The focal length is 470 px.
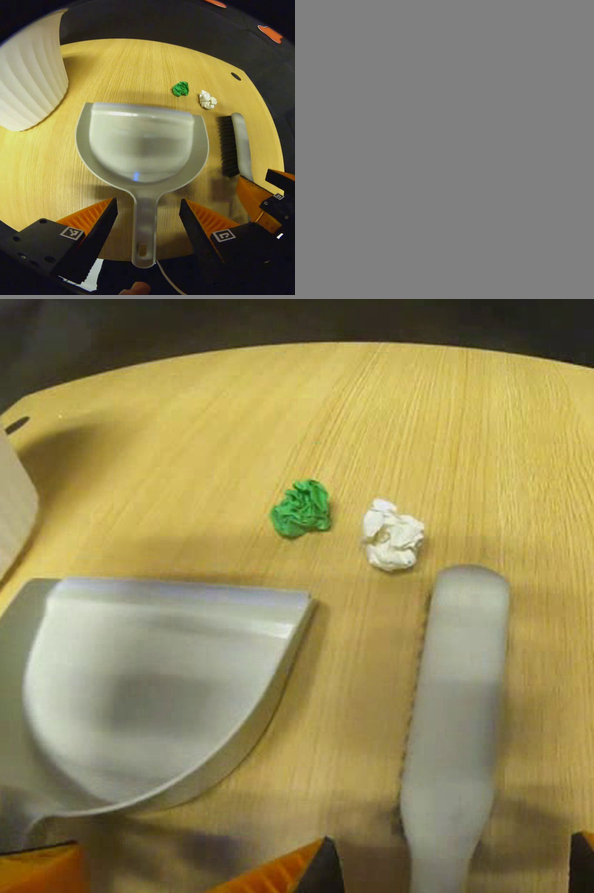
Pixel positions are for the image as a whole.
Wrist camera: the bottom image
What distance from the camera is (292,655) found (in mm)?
235

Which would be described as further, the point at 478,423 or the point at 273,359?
the point at 273,359

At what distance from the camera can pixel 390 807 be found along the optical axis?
0.18 metres

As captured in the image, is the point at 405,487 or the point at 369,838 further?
the point at 405,487

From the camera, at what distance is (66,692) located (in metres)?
0.26

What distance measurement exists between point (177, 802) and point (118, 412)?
0.52m

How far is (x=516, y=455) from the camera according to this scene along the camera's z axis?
321mm

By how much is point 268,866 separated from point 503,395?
1.516 ft

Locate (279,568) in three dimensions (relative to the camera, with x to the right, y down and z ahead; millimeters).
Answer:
(-11, -19, 284)

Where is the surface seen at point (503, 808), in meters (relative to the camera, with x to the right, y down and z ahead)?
(0.087, 0.108, 0.168)

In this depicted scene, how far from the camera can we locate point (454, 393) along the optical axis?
1.291 feet

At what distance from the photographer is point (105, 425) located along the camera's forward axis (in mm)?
499

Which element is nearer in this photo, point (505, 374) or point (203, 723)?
point (203, 723)

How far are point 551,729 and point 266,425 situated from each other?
0.36m

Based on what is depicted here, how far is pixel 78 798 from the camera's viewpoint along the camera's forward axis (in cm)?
20.4

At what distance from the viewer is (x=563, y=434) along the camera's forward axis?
333 mm

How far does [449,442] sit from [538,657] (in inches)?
8.72
